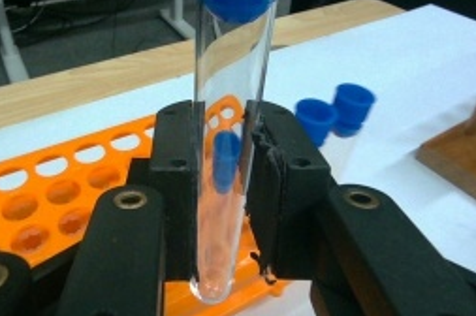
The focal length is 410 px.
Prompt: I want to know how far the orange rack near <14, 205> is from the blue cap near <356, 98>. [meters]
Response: 0.172 meters

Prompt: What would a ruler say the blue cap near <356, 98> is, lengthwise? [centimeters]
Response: 2.2 centimeters

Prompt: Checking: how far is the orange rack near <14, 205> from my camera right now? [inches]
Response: 8.3 inches

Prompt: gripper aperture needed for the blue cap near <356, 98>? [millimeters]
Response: 14 millimeters

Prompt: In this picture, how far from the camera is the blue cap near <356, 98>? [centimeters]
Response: 16.8 centimeters

